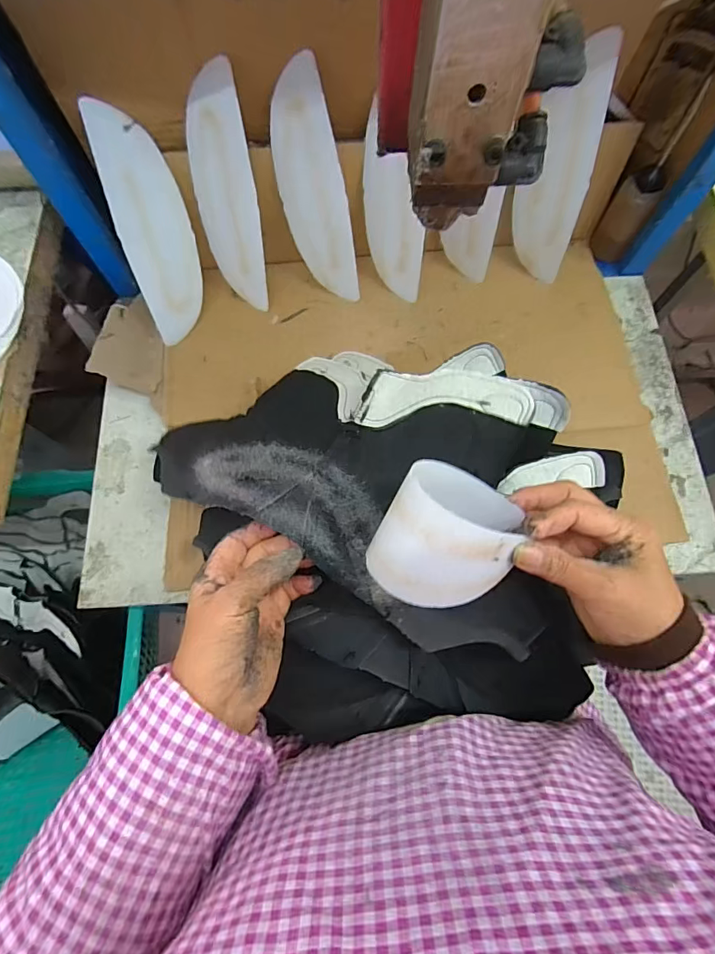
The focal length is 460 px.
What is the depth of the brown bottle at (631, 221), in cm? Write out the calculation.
Opposite edges: (657, 166), (600, 263)
Physical span ≈ 12.9 cm
Apparent span = √((657 − 600)² + (263 − 166)²) = 113 px
Depth = focal length × physical span ÷ apparent span = 460 × 12.9 ÷ 113 = 52.5 cm
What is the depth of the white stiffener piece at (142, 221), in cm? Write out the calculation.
Opposite edges: (94, 98), (176, 344)
Physical span ≈ 27.3 cm
Apparent span = √((176 − 94)² + (344 − 98)²) = 259 px
Depth = focal length × physical span ÷ apparent span = 460 × 27.3 ÷ 259 = 48.5 cm
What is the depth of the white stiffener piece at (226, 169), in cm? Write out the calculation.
Opposite edges: (207, 61), (256, 309)
Physical span ≈ 26.4 cm
Apparent span = √((256 − 207)² + (309 − 61)²) = 253 px
Depth = focal length × physical span ÷ apparent span = 460 × 26.4 ÷ 253 = 48.0 cm
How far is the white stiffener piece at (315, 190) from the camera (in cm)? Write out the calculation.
Opposite edges: (299, 51), (348, 300)
Physical span ≈ 26.6 cm
Apparent span = √((348 − 299)² + (300 − 51)²) = 254 px
Depth = focal length × physical span ÷ apparent span = 460 × 26.6 ÷ 254 = 48.2 cm
